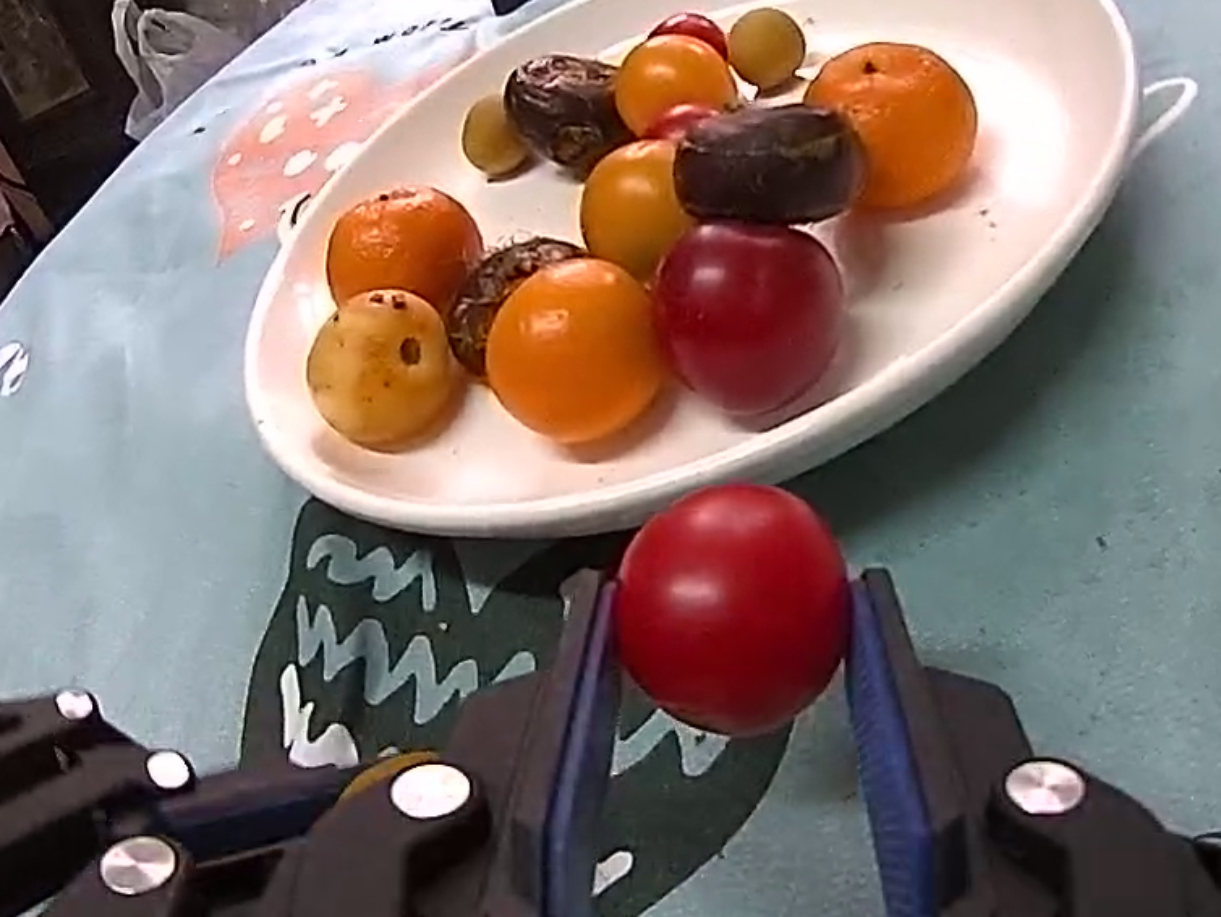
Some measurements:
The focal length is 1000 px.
the small red tomato @ column 731, row 590 range from camera	11.0cm
the small red tomato @ column 731, row 590 grasp width	2.8cm
the round white ceramic plate depth (from camera)	22.3cm
